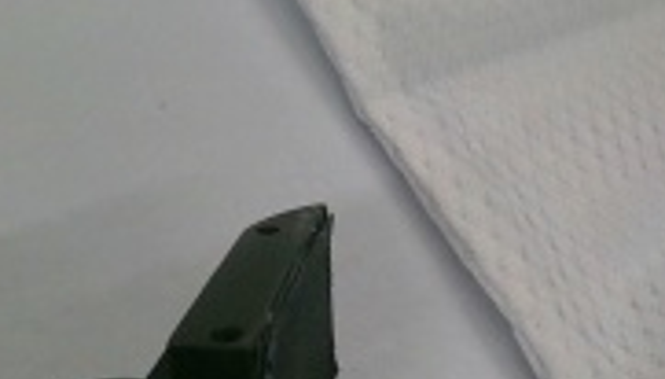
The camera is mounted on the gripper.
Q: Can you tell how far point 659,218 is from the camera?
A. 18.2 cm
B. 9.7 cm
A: A
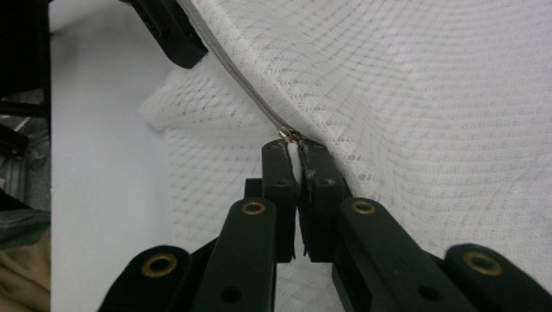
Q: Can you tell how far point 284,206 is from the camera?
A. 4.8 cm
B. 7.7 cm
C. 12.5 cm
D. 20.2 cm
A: B
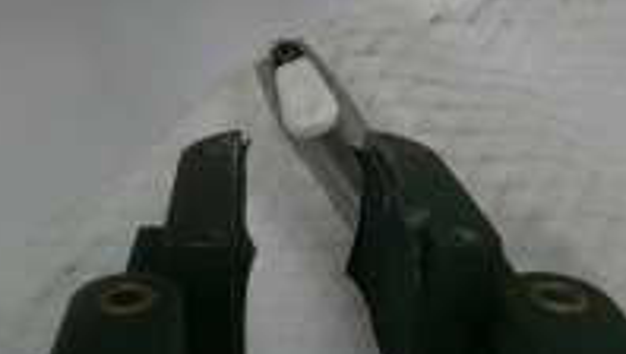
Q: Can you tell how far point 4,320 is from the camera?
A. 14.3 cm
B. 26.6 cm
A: A
